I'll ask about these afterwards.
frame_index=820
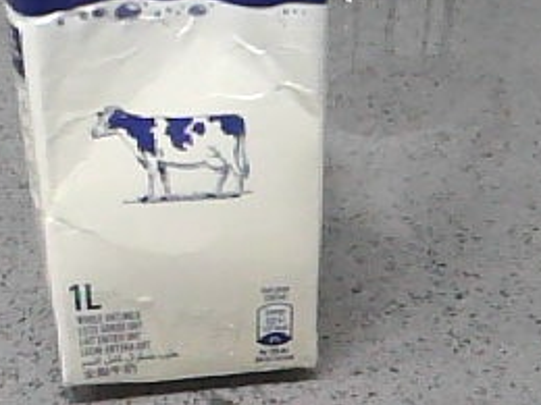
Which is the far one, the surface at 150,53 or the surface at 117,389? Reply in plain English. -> Of the surface at 150,53 and the surface at 117,389, the one farther from the camera is the surface at 117,389.
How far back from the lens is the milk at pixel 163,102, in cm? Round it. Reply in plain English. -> Seen from the camera, the milk at pixel 163,102 lies at a depth of 25 centimeters.
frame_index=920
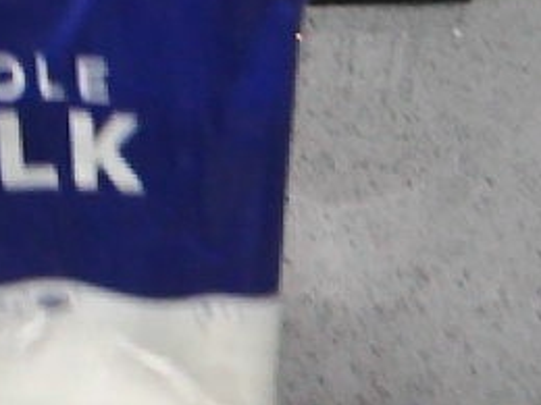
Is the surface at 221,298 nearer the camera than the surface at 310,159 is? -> Yes.
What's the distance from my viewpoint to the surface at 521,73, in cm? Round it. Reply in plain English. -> The surface at 521,73 is at a depth of 45 centimeters.
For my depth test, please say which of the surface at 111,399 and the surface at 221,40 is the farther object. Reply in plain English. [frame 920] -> Comparing how far the surface at 111,399 and the surface at 221,40 are from the camera, the farther is the surface at 111,399.
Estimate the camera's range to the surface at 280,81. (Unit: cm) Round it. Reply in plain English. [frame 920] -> The depth of the surface at 280,81 is 12 centimeters.
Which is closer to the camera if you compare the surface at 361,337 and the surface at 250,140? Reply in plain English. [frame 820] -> Weighing the surface at 361,337 against the surface at 250,140 for camera distance, the nearer is the surface at 250,140.
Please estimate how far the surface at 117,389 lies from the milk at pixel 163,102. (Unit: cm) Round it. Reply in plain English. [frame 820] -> Straight-line distance, the surface at 117,389 to the milk at pixel 163,102: 9 centimeters.
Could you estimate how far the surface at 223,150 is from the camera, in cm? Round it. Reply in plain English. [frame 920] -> Judging by eye, the surface at 223,150 is 12 centimeters from the camera.
